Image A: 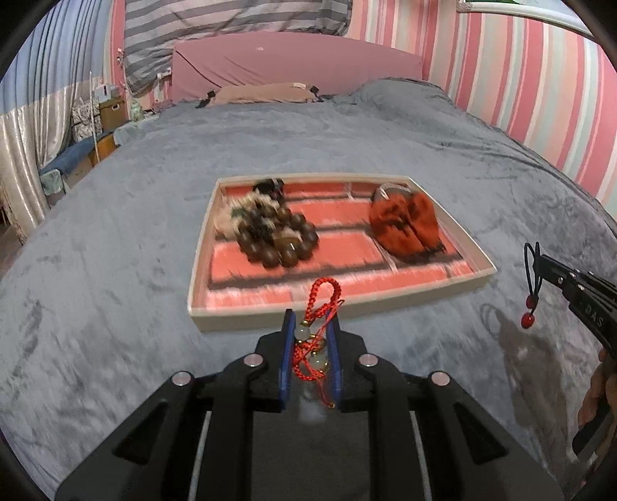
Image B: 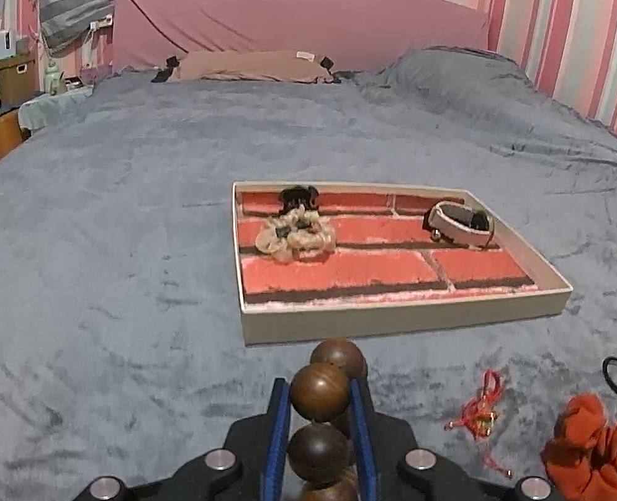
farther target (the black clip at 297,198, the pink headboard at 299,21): the pink headboard
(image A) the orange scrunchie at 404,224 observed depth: 26.2 cm
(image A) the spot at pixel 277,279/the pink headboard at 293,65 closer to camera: the spot at pixel 277,279
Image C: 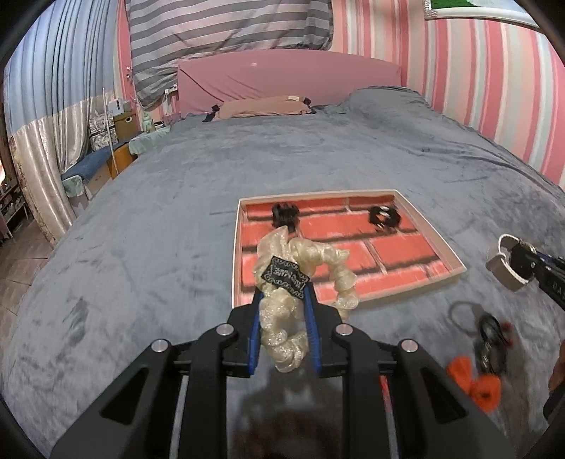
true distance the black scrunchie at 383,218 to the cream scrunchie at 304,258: 31.8 cm
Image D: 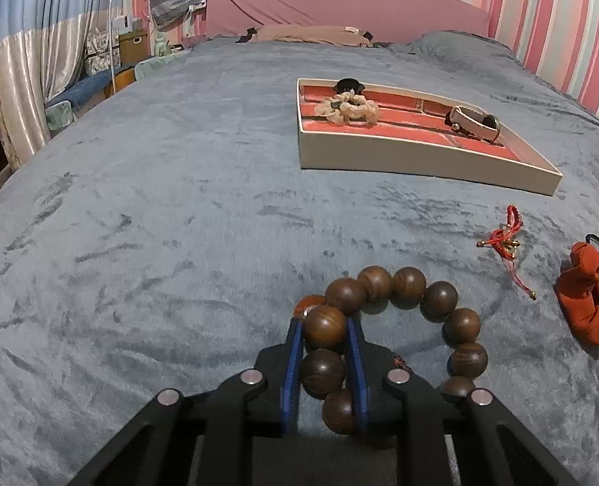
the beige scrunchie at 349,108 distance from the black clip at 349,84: 8.1 cm
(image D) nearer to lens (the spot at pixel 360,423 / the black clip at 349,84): the spot at pixel 360,423
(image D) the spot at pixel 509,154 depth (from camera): 31.2 cm
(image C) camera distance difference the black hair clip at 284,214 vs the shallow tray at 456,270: 12.7 cm
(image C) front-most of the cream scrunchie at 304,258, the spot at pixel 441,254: the cream scrunchie at 304,258
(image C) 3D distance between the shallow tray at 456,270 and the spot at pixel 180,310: 38.5 cm
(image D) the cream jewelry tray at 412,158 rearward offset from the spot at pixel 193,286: 7.4 cm
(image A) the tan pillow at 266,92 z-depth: 127.3 cm
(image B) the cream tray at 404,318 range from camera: 28.9 cm
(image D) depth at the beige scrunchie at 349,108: 29.5 cm
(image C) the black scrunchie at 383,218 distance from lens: 37.8 cm
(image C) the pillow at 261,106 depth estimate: 140.3 cm
